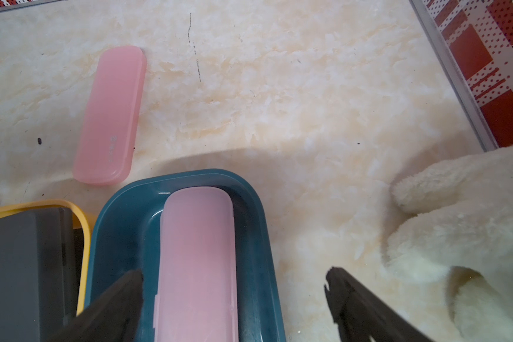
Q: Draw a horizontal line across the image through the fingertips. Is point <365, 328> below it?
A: Yes.
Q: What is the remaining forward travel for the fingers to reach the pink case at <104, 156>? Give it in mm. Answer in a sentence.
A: The forward distance from the fingertips along the approach axis to the pink case at <104, 156> is 195 millimeters.
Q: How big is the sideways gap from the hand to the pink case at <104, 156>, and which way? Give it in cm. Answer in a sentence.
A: Measured left/right from the fingertips, the pink case at <104, 156> sits 19 centimeters left.
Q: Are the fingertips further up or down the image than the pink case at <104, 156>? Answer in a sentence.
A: The fingertips are further down in the image.
